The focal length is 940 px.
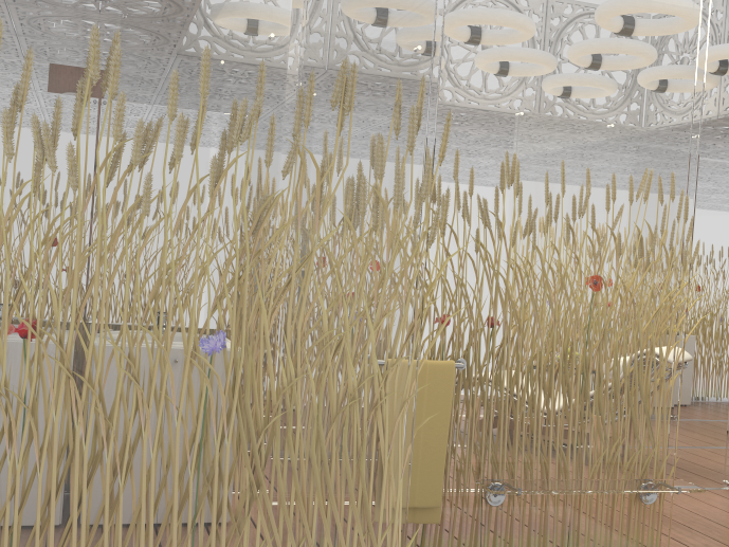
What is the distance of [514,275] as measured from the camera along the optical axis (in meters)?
3.85

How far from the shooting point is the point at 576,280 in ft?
12.9

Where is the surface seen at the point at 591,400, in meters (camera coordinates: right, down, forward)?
(0.97, 0.54, 3.97)

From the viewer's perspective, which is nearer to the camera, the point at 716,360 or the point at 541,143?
the point at 541,143

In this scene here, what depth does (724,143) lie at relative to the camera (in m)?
9.98

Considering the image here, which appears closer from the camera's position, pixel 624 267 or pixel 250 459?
pixel 250 459

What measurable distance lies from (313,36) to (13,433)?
3.83 feet

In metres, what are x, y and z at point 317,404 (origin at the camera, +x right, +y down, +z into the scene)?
(-0.12, 0.33, 2.34)

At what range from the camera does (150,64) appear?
2204 millimetres

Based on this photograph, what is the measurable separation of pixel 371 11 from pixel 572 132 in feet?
5.84

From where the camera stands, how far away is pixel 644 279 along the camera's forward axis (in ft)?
13.2

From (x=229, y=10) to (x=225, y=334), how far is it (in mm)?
777

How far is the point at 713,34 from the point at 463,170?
6006 millimetres

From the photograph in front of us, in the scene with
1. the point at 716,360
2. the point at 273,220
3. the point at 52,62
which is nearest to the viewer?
the point at 52,62

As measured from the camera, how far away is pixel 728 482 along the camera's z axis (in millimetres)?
5714

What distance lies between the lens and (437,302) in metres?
3.76

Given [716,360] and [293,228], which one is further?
[716,360]

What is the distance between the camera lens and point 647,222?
13.2ft

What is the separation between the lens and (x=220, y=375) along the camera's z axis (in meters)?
2.27

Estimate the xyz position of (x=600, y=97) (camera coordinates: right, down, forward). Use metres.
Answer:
(1.00, -0.74, 3.94)

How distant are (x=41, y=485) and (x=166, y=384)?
35 cm

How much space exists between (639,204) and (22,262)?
2715 millimetres

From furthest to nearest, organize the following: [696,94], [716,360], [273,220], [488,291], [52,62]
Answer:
[716,360] > [696,94] > [488,291] > [273,220] > [52,62]
